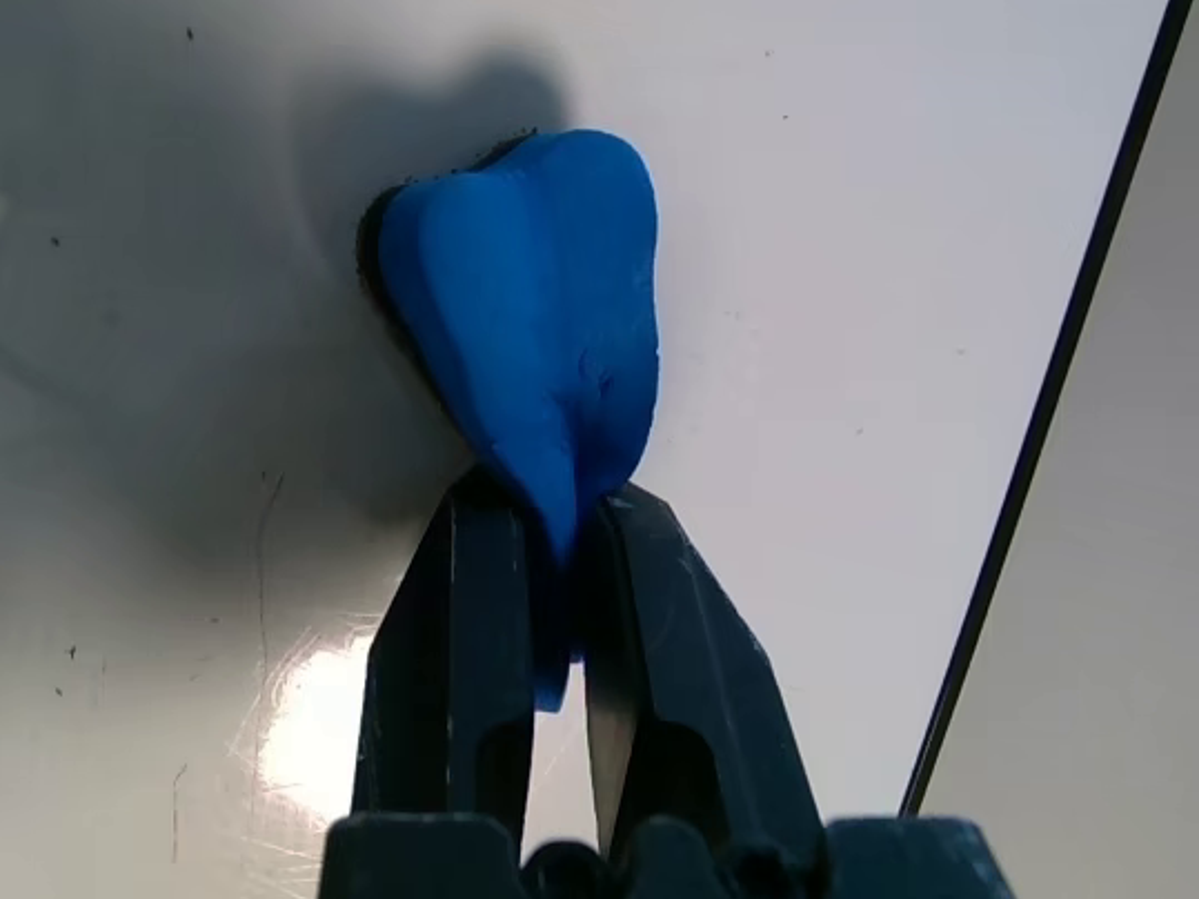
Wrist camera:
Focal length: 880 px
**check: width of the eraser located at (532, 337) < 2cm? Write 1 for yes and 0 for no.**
0

